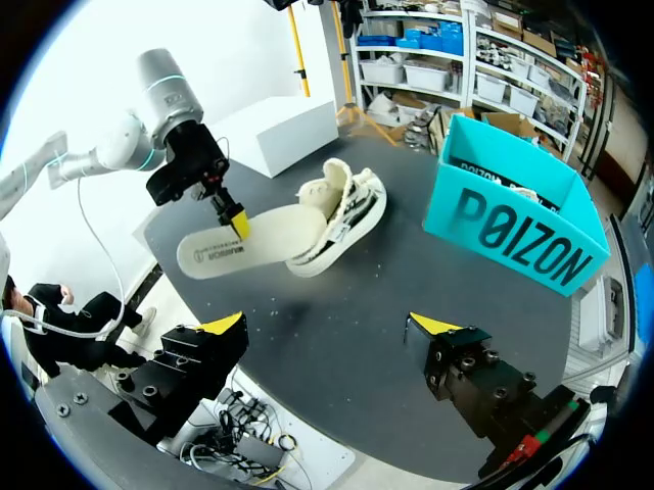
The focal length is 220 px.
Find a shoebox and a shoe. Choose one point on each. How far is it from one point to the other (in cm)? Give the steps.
Shoebox: pixel (276, 132), depth ~ 50.2 cm
Shoe: pixel (353, 219), depth ~ 36.8 cm
Gap in the image plane ~ 30.7 cm
Depth gap = 50.2 - 36.8 = 13.4 cm
Straight-line distance = sqrt(gap in the image plane**2 + depth gap**2) = sqrt(30.7**2 + 13.4**2) = 33.5 cm
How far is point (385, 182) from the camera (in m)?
0.497
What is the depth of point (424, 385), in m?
0.231
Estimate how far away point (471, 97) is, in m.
1.351
